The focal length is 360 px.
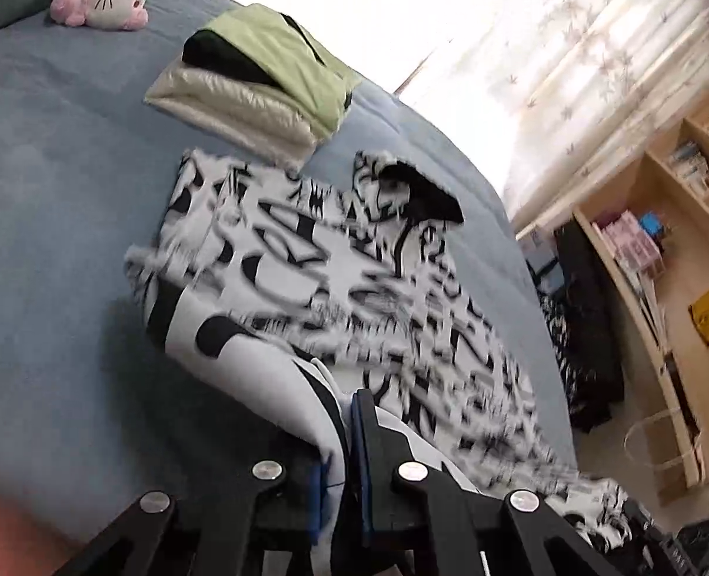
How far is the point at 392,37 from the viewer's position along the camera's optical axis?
1147mm

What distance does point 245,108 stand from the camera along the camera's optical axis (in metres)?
0.45

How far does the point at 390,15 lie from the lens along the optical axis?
3.542ft

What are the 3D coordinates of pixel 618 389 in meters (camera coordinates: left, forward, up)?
(-0.961, 1.010, -0.344)

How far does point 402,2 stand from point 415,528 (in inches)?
59.04

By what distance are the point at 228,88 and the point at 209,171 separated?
0.464ft

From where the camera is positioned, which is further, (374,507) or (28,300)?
(28,300)

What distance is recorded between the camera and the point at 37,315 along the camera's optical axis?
7.88 inches

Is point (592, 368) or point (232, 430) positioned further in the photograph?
point (592, 368)

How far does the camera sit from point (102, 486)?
0.558 ft

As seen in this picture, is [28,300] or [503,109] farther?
[503,109]

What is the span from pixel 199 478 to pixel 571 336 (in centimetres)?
132.3

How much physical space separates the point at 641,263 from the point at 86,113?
164.1cm

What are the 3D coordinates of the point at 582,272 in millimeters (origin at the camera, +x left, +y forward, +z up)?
(-886, 1201, 74)

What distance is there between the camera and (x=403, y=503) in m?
0.07

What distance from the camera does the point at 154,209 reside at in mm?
342

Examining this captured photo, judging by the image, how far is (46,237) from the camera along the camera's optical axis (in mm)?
235
